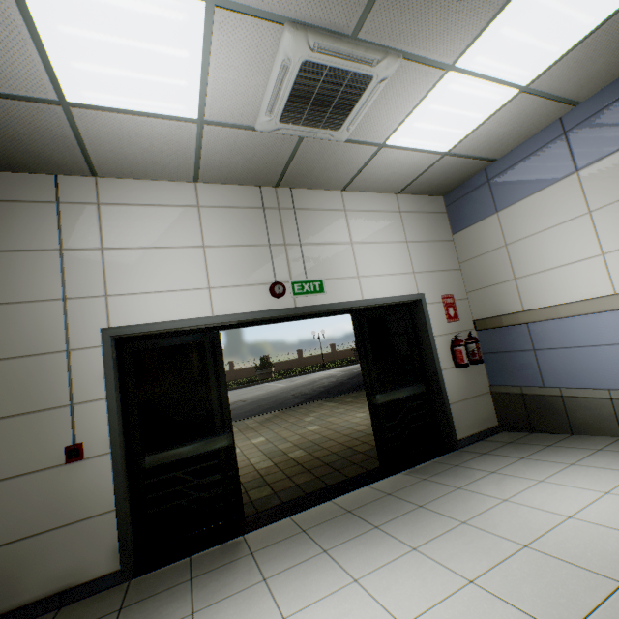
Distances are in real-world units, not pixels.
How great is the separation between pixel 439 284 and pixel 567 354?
1815mm

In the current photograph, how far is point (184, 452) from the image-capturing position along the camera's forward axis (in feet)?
10.6

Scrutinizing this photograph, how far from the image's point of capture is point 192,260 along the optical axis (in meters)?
3.51

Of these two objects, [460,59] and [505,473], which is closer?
[460,59]

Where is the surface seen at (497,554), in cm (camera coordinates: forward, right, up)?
(198, 120, -157)

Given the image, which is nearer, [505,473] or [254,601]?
[254,601]

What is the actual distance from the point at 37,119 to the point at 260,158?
190 centimetres

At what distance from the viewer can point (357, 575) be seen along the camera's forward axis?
6.83 feet

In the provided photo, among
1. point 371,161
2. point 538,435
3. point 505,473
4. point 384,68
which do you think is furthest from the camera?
point 538,435

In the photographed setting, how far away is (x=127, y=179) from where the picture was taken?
134 inches

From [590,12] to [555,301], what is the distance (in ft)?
9.29

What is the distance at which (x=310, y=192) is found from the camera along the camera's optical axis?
14.1 ft

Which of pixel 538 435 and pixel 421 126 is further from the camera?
pixel 538 435

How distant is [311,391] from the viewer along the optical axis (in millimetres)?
13531

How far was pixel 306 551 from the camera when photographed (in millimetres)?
2541

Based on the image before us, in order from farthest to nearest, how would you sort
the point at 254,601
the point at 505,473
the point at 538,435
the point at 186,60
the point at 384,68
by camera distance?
the point at 538,435 → the point at 505,473 → the point at 384,68 → the point at 186,60 → the point at 254,601

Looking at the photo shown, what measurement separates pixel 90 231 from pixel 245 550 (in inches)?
135

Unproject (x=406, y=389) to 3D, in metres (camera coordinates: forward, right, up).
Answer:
(4.41, 1.39, -1.14)

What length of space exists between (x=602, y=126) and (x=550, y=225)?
42.6 inches

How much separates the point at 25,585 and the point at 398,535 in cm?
305

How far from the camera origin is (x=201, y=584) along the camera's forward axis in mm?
2406

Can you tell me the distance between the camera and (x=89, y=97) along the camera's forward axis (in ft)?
7.76

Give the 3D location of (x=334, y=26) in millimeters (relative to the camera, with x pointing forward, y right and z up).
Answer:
(2162, 172, 1976)
